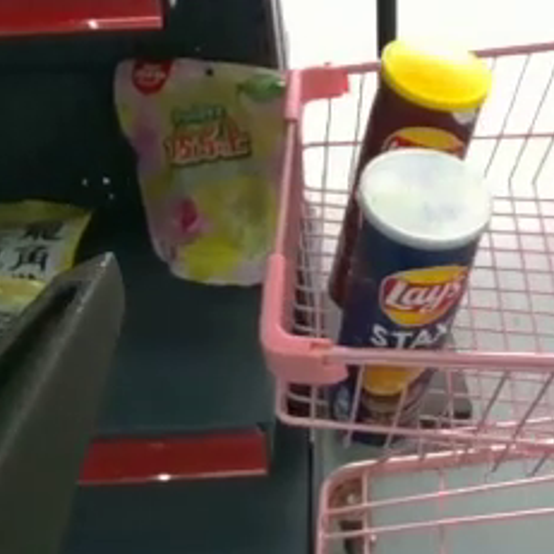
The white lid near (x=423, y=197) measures 68 millimeters across.
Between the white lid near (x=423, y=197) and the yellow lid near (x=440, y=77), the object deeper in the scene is the yellow lid.
